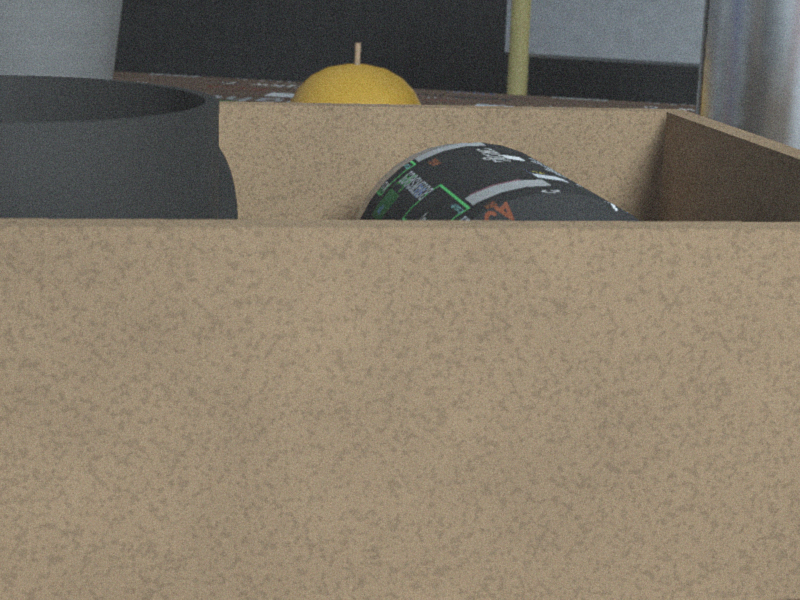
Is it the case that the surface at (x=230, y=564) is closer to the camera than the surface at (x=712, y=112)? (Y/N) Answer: Y
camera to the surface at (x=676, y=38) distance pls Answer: Its depth is about 86.6 in.
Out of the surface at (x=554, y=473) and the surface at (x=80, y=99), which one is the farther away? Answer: The surface at (x=80, y=99) is further.
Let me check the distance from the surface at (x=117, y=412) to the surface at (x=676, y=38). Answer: 78.5 in
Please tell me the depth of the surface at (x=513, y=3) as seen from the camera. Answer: Depth: 88.4 in.
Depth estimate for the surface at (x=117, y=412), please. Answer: About 11.4 in from the camera.
